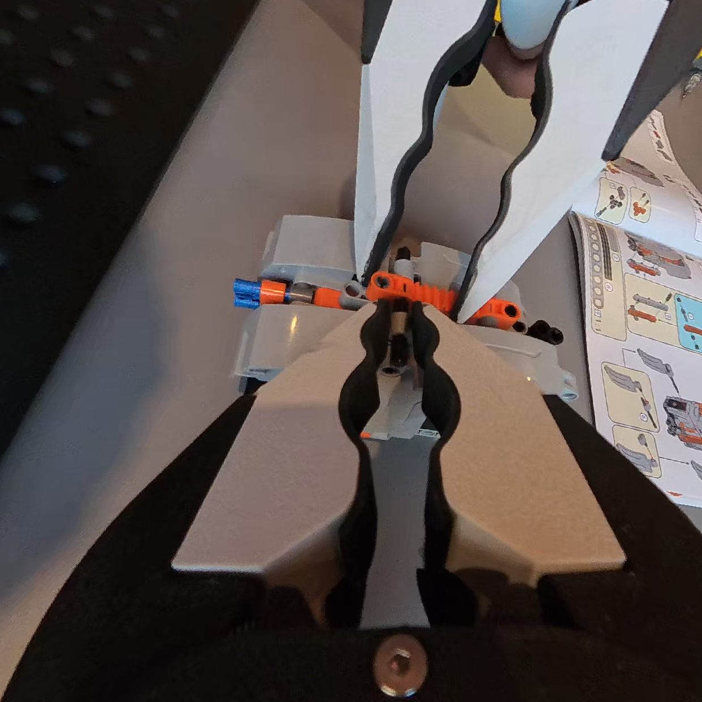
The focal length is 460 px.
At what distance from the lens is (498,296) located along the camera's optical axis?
16.8cm

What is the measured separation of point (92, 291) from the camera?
0.623 ft

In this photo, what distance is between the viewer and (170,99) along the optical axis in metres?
0.233

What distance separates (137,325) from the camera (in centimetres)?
19.3

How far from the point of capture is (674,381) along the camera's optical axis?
0.807 feet

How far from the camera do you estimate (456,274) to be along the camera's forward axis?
0.167m

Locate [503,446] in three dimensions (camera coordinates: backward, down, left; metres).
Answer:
(-0.081, 0.017, -0.028)

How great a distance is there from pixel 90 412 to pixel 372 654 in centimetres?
15.5

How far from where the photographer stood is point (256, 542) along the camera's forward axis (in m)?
0.070

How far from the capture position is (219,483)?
0.263 ft

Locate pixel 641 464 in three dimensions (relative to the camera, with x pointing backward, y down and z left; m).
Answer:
(-0.215, 0.058, -0.149)

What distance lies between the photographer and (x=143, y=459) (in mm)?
171

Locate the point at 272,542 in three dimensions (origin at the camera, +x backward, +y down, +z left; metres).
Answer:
(-0.069, 0.028, 0.011)

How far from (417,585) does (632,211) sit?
0.931 feet
